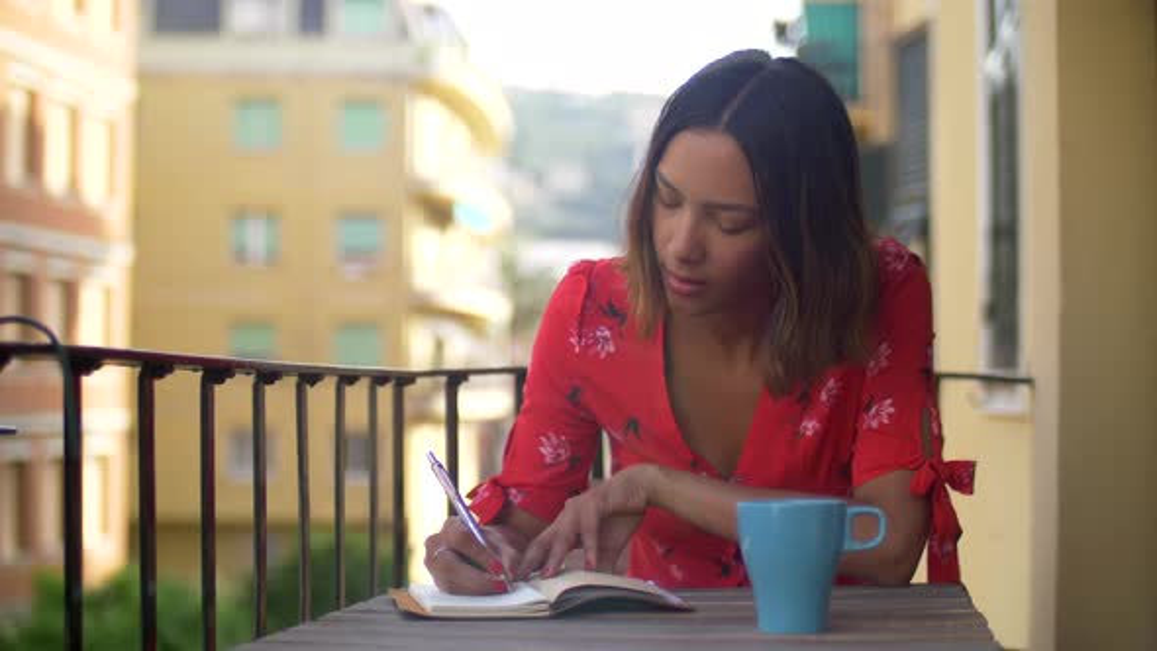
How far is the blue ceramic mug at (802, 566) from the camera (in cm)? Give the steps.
Edges: (737, 529), (886, 530)
Actual size ≈ 13.1 cm
Size in the image = √((886 - 737)² + (530 - 529)²) = 149 px
Focal length ≈ 1800 px
Distance = focal length · actual size / size in the image = 1800 · 13.1 / 149 = 158.3 cm
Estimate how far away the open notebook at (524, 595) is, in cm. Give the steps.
Edges: (393, 603), (665, 590)
Actual size ≈ 26.1 cm
Size in the image = √((665 - 393)² + (603 - 590)²) = 272 px
Distance = focal length · actual size / size in the image = 1800 · 26.1 / 272 = 172.7 cm
